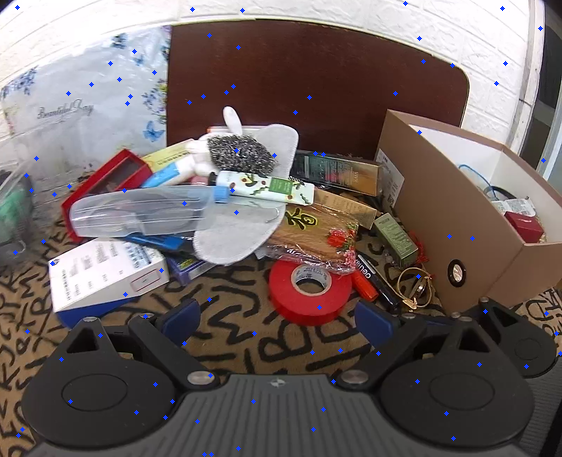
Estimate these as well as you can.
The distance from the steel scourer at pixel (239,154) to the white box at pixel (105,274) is 17.6 cm.
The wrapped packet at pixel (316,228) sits 24.1 cm from the camera.
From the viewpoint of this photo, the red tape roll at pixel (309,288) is 23.1 cm away.
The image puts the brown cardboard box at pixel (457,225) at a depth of 19.4 cm.
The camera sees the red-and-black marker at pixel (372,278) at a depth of 23.1 cm.
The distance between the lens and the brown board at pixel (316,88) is 33.0 cm.
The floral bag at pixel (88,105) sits 32.2 cm from the camera.
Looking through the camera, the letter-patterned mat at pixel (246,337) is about 19.5 cm away.
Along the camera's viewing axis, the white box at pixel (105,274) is 19.1 cm out.
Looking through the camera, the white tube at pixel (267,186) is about 26.2 cm away.
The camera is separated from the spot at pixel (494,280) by 14.9 cm.
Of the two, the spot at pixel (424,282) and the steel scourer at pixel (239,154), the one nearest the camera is the spot at pixel (424,282).
